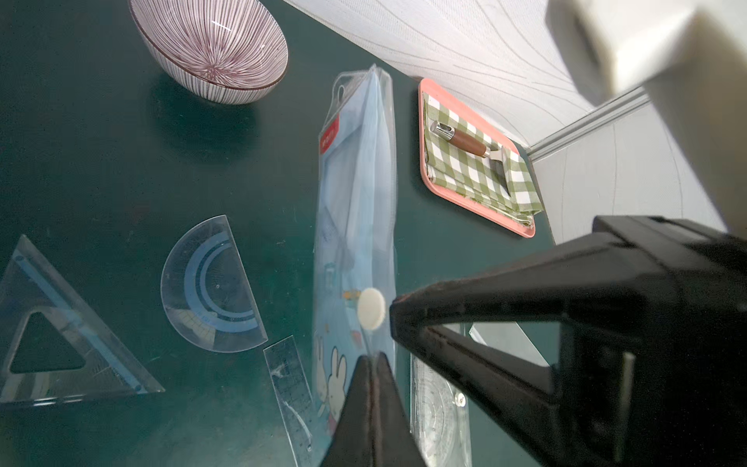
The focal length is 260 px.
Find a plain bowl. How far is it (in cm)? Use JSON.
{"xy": [216, 43], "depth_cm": 24.8}
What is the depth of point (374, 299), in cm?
8.6
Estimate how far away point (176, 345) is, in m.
0.18
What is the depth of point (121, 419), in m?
0.16
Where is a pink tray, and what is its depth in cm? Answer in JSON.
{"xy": [429, 86], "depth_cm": 45.4}
